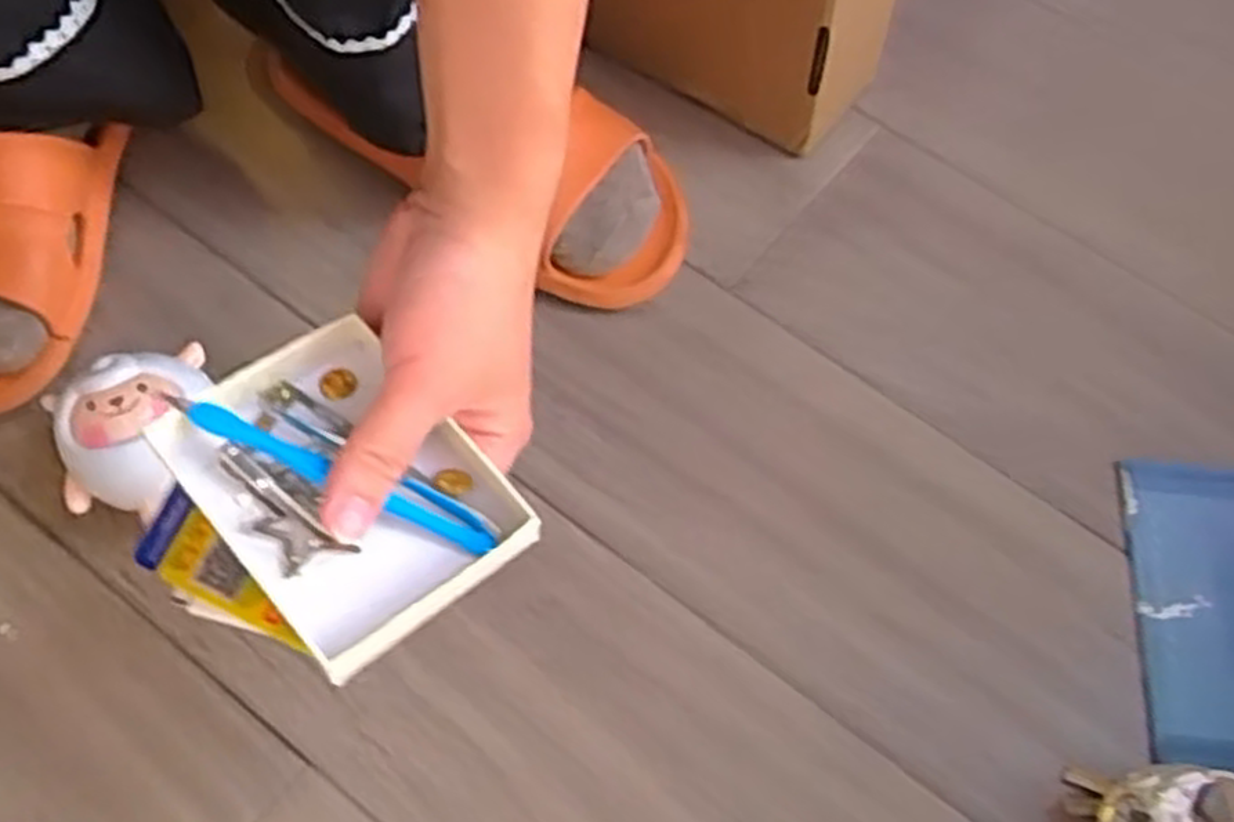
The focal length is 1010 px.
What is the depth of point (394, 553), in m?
0.28
